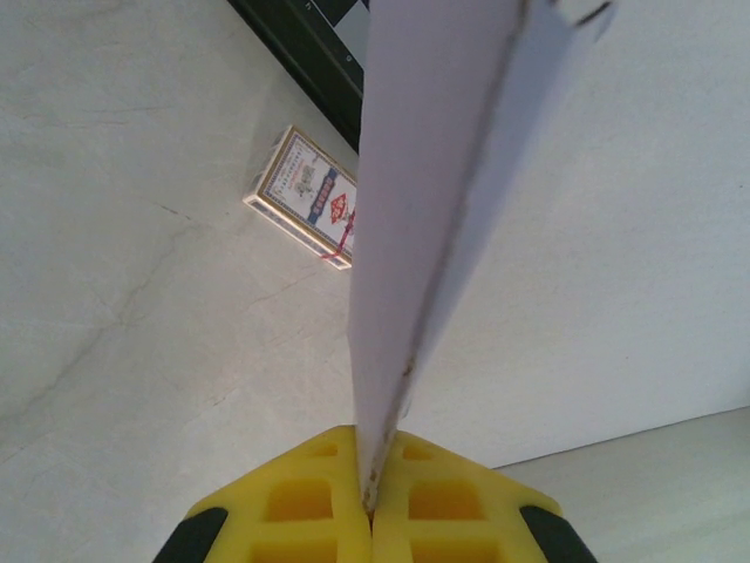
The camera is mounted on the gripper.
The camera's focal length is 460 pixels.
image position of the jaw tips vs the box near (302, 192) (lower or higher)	lower
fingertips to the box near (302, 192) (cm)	23
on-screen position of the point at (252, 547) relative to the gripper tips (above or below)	below
